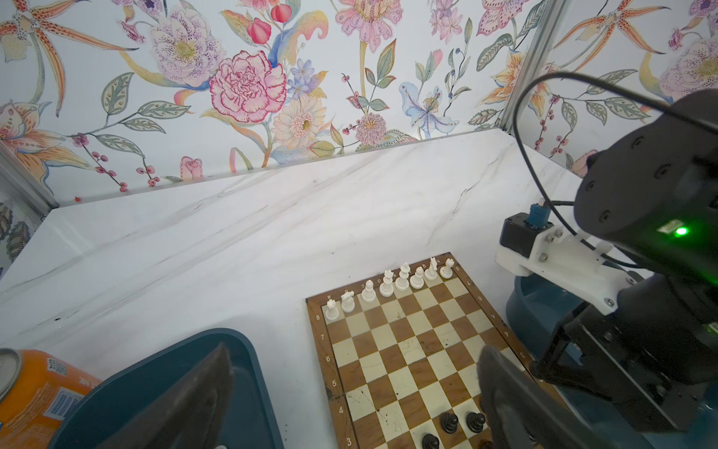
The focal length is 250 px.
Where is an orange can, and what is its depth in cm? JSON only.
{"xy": [56, 384], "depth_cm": 21.2}
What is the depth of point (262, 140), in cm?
60.8
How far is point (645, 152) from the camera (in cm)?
12.0
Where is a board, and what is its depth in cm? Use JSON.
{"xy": [400, 350], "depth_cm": 30.5}
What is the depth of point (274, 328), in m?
0.337
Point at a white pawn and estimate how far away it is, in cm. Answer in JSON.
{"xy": [387, 287], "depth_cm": 35.4}
